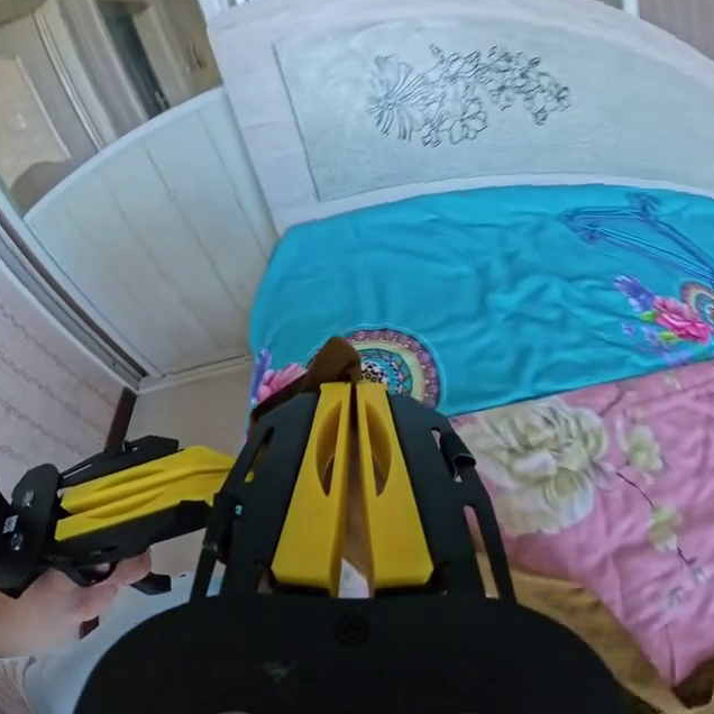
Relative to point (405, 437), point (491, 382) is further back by 24.4 cm.
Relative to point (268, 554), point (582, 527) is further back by 15.5 cm.
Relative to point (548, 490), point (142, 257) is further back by 49.7 cm.
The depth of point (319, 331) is 43.8 cm.
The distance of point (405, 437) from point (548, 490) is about 24.1 cm.
